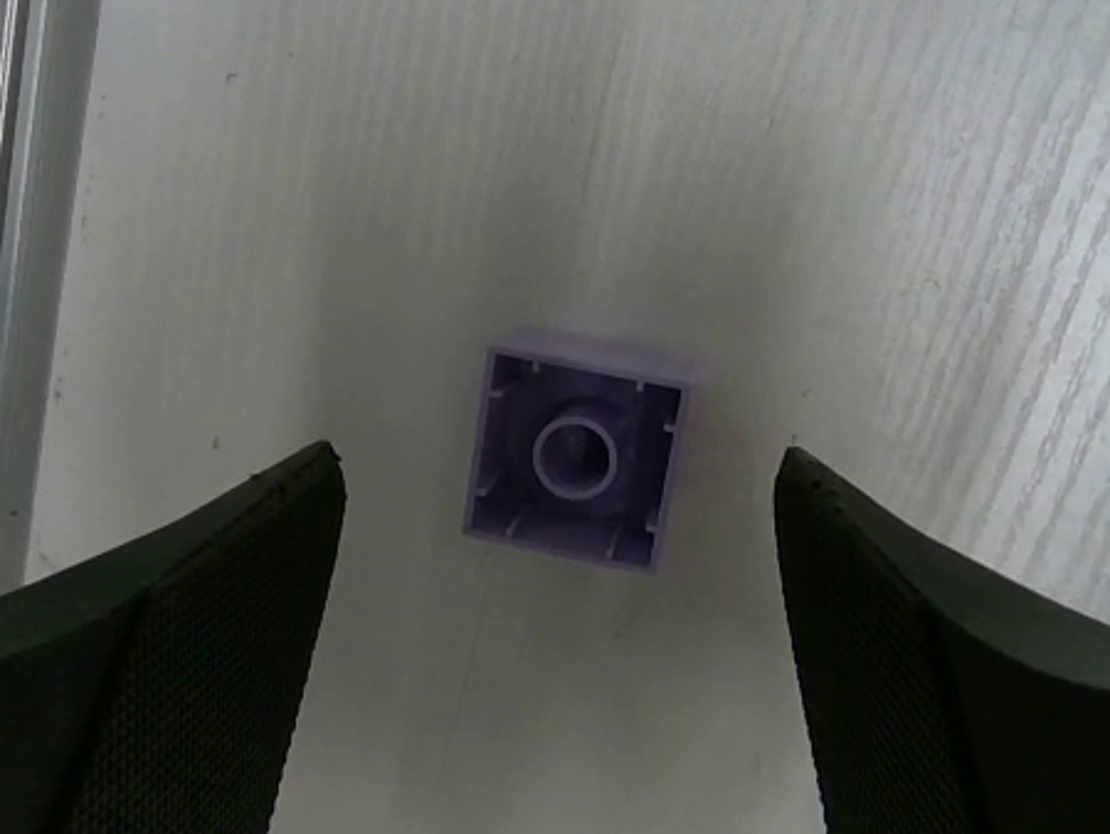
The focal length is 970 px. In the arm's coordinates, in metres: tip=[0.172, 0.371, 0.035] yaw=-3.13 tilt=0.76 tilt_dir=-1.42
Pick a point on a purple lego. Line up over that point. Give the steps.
Purple lego: pixel (580, 415)
Going straight down, the gripper lands at: (555, 468)
Offset right in the picture ≈ 0.004 m
Offset up in the picture ≈ 0.009 m
Picture right, in the arm's axes = (cos(yaw), sin(yaw)) = (cos(-3.13), sin(-3.13)) = (-1.000, -0.012)
Picture up, in the arm's axes = (-sin(yaw), cos(yaw)) = (0.012, -1.000)
Move = offset right × picture right + offset up × picture up = 0.004 × (-1.000, -0.012) + 0.009 × (0.012, -1.000) = (-0.004, -0.009) m
Goal = tip + move = (0.172, 0.371) + (-0.004, -0.009) = (0.168, 0.362) m
Distance to move = √((-0.004)² + (-0.009)²) = 0.010 m
Lined up before moving (within 0.02 m)? 0.010 < 0.02, so yes
